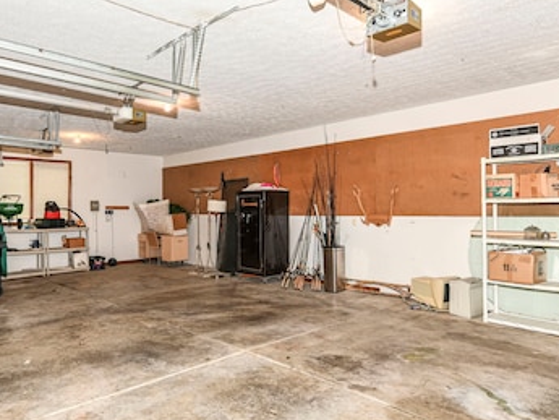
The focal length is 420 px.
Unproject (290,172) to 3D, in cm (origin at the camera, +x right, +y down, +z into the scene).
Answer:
(14, -68, 761)

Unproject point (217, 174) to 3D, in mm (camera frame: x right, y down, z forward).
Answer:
(-1380, -782, 8920)

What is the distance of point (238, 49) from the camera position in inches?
138

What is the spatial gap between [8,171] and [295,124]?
5.67 meters

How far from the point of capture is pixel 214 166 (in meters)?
8.98

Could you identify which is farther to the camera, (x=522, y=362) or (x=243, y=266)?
(x=243, y=266)

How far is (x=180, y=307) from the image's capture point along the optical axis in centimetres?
527

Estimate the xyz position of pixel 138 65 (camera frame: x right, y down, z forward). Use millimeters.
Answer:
(-1361, -1382, 3798)

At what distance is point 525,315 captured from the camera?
5233 millimetres

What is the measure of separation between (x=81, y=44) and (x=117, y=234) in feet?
22.3

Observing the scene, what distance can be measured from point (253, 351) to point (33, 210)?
6557 millimetres

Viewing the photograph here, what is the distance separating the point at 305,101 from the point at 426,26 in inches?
88.1

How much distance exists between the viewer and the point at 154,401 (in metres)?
2.66

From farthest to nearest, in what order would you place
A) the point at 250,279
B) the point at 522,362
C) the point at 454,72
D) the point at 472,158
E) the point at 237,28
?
the point at 250,279 > the point at 472,158 > the point at 454,72 > the point at 522,362 > the point at 237,28

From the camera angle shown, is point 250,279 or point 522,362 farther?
point 250,279

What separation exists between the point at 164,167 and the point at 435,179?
21.6 ft

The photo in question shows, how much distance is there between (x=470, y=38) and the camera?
3624 mm

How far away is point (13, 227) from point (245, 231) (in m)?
4.42

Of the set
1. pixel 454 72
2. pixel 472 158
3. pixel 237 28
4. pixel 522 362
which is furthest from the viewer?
pixel 472 158

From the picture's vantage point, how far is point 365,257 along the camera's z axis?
667 cm

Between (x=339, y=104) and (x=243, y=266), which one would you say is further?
(x=243, y=266)

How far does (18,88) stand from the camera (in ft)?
13.6

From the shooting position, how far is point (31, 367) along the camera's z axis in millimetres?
3121
